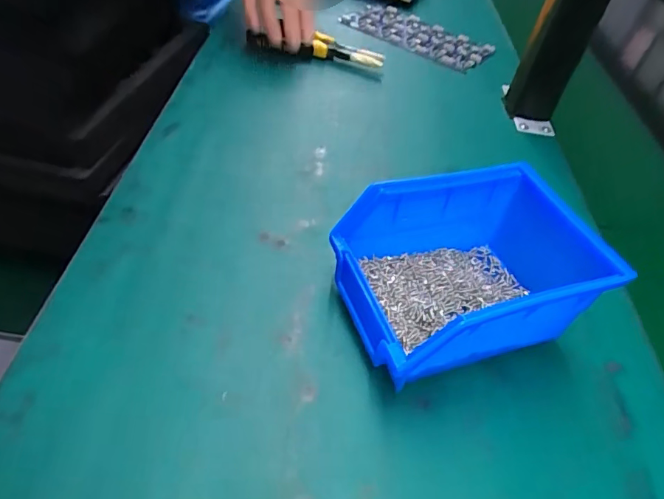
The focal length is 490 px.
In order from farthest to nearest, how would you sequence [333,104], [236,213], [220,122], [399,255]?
[333,104], [220,122], [236,213], [399,255]

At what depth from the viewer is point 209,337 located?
0.978 ft

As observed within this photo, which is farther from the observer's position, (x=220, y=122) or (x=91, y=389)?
(x=220, y=122)

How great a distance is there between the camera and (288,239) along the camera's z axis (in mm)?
355

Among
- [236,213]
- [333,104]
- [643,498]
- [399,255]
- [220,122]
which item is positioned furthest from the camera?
[333,104]

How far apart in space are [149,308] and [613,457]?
0.288 m

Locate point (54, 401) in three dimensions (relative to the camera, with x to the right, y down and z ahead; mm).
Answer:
(-147, 80, 256)

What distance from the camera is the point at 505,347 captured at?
0.299 metres

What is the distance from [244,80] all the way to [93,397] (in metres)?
0.357

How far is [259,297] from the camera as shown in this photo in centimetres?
31.8

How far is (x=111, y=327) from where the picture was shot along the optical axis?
0.297 meters

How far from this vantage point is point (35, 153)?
0.449m

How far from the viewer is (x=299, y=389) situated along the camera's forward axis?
27.9 centimetres

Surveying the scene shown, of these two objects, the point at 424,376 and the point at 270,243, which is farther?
the point at 270,243

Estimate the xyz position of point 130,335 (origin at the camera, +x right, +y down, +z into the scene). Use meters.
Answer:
(-0.122, 0.052, 0.295)

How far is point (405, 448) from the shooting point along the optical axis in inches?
10.25

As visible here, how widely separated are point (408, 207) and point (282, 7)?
0.334 meters

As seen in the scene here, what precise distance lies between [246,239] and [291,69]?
0.257 meters

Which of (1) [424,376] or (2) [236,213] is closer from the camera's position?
(1) [424,376]

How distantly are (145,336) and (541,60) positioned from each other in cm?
44.2

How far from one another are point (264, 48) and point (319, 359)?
0.394 m

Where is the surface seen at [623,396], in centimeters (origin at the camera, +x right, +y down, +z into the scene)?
(18.0, 9.0, 29.9)

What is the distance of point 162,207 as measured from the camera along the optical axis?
0.369 m
